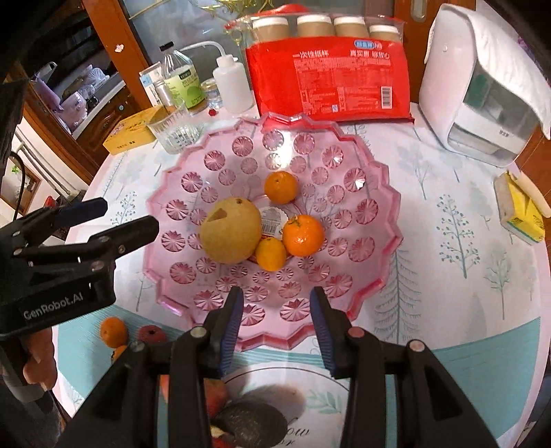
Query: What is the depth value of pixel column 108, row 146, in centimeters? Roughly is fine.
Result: 39 cm
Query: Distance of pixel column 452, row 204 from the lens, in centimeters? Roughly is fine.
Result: 24 cm
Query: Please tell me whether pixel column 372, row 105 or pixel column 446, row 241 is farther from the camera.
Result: pixel column 372, row 105
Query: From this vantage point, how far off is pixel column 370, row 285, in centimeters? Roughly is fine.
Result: 15 cm
